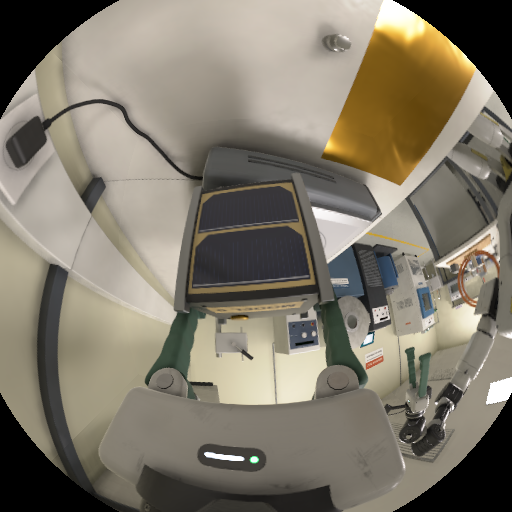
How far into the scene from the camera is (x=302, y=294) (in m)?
0.098

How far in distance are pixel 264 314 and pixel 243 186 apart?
120mm

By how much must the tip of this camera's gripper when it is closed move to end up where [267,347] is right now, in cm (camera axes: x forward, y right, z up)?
(187.1, 14.6, -115.3)

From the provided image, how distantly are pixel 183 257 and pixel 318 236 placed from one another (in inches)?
3.71

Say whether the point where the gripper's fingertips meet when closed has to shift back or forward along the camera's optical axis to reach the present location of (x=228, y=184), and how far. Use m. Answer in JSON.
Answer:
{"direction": "forward", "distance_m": 0.024}

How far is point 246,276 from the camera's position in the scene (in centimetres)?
10.7

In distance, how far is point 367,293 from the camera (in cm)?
189.8

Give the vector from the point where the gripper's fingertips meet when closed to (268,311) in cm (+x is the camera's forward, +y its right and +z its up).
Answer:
(-2.9, 0.9, -1.9)

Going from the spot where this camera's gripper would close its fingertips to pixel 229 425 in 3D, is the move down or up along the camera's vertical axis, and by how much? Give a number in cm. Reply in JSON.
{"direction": "down", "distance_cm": 2.3}

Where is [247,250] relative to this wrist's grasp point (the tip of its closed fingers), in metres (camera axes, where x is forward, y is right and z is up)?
(-0.060, -0.008, 0.032)

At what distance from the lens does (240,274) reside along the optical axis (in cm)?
10.8

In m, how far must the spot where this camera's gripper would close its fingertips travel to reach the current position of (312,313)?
1.629

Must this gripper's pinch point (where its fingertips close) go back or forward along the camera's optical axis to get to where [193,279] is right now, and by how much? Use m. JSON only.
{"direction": "back", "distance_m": 0.064}

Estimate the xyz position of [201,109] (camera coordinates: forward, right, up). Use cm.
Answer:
(16.4, -7.1, 19.1)

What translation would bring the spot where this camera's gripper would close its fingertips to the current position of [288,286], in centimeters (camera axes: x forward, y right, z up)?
(-7.4, 1.7, 1.0)

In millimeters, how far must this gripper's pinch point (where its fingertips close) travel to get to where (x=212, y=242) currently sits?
73

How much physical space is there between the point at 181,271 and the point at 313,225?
9.6 centimetres

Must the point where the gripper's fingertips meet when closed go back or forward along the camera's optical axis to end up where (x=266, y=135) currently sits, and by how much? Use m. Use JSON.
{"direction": "forward", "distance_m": 0.036}

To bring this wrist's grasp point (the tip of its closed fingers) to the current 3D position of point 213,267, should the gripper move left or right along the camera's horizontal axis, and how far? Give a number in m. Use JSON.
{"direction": "left", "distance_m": 0.030}

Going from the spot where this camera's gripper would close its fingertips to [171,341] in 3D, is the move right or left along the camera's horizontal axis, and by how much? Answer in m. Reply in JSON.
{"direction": "left", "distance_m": 0.053}
